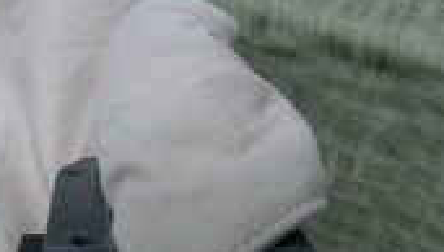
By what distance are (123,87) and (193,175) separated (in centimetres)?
2.2

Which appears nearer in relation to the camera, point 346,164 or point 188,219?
point 188,219

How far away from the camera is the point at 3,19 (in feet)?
0.48

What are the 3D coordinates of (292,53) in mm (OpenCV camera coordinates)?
(18, -19, 164)

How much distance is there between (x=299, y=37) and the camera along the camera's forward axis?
0.16m

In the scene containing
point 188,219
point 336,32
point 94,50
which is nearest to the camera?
point 188,219

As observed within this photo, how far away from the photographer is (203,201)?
79 mm

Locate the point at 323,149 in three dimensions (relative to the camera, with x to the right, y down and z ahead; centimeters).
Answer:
(2.9, 0.7, 17.8)

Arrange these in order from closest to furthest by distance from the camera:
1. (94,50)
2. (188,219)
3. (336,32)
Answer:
(188,219), (94,50), (336,32)

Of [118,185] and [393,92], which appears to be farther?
[393,92]

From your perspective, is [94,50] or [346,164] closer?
[94,50]

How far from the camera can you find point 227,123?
0.09 m

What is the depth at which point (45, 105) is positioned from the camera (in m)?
0.13

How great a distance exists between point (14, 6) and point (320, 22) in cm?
8.0

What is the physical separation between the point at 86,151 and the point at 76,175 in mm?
26

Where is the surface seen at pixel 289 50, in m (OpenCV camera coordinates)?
(0.017, -0.020, 0.163)

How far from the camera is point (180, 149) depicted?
0.274 ft

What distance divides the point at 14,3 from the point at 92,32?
3.1cm

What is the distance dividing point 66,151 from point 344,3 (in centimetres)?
28.1

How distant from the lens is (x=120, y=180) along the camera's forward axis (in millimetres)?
84

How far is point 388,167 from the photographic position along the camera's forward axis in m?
0.17

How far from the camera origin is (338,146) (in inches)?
6.90
